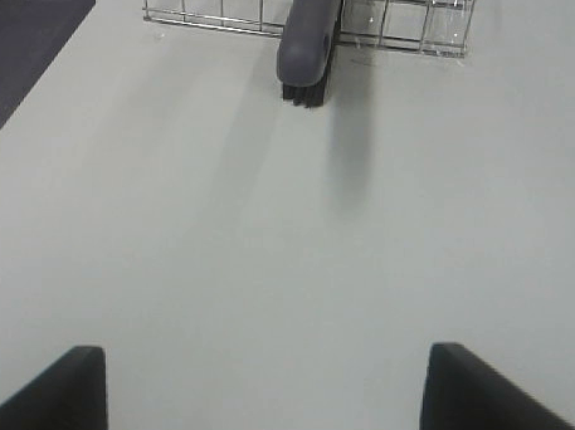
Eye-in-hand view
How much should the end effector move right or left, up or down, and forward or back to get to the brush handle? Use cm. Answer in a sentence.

The arm brings its fingertips to the brush handle by translating the gripper 2.9 cm right, 4.1 cm up and 26.0 cm forward.

